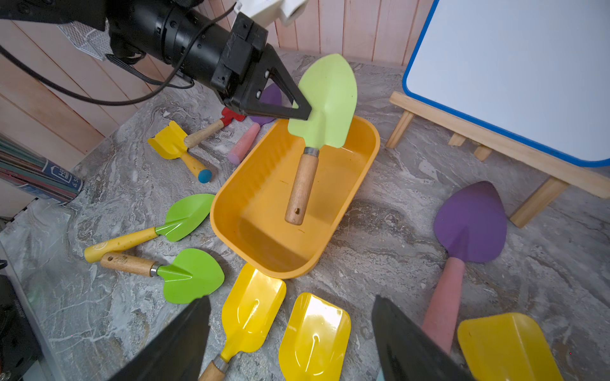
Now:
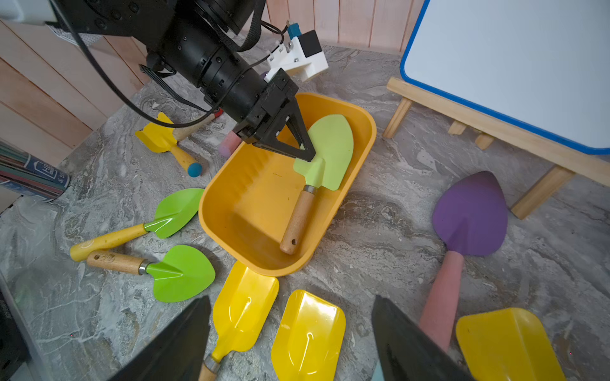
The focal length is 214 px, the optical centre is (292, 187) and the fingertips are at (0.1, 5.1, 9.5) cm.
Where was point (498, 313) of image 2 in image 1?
[499, 318]
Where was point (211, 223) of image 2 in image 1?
[221, 225]
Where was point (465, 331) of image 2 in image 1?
[467, 335]
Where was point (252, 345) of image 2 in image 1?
[259, 347]
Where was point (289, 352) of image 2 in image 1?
[296, 353]
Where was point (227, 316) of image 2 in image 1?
[236, 318]
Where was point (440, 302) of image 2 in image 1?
[442, 307]
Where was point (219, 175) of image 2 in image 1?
[229, 180]
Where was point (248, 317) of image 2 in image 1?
[256, 319]
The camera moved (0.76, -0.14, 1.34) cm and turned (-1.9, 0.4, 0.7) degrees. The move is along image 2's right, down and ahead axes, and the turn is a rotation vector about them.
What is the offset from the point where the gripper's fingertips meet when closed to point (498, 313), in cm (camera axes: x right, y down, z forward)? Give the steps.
Same point in image 1: (499, 318)
Lens distortion: small
Without the rotation = (499, 318) rotated by (1.9, -0.4, -0.7) degrees = (494, 305)
Shift in y = 305 − 313 = -8 px, too small to triangulate
Depth by eye ≈ 20.7 cm
Right of the camera ≈ 20.1 cm
Down from the camera ≈ 11.4 cm
From the fingertips = (right, down, depth) − fingertips = (20.1, 11.4, 20.7) − (0.1, 5.1, 9.5) = (20.0, 6.3, 11.2) cm
Is that point where the fingertips would close? no
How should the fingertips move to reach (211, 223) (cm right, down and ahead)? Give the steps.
Same point in image 1: (221, 225)
Lens distortion: small
Without the rotation = (221, 225) rotated by (1.9, -0.4, -0.7) degrees = (220, 219)
Shift in x = 220 − 211 = 9 px, too small to triangulate
Depth by eye ≈ 27.9 cm
Right of the camera ≈ -10.6 cm
Down from the camera ≈ 4.3 cm
From the fingertips = (right, down, depth) − fingertips = (-10.6, 4.3, 27.9) − (0.1, 5.1, 9.5) = (-10.7, -0.8, 18.4) cm
Is that point where the fingertips would close? no
